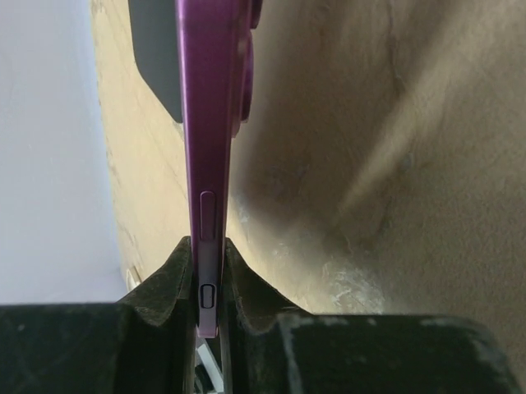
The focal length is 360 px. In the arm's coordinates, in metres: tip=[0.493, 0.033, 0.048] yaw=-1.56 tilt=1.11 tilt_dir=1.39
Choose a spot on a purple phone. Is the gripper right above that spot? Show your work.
Purple phone: pixel (218, 22)
Where the gripper would land: (273, 240)
Offset right in the picture ≈ 0.041 m (as if seen from straight overhead; perspective puts the point's pixel left of the landing spot)
Offset up in the picture ≈ 0.100 m
Picture right, in the arm's axes = (cos(yaw), sin(yaw)) = (cos(-1.56), sin(-1.56)) = (0.011, -1.000)
Picture up, in the arm's axes = (-sin(yaw), cos(yaw)) = (1.000, 0.011)
Move = offset right · picture right + offset up · picture up = 0.041 · (0.011, -1.000) + 0.100 · (1.000, 0.011) = (0.100, -0.040) m
New position = tip + move = (0.493, 0.033) + (0.100, -0.040) = (0.593, -0.007) m
Length of the move = √(0.100² + (-0.040)²) = 0.108 m
Lined up (within 0.02 m)? 0.108 ≥ 0.02, so no
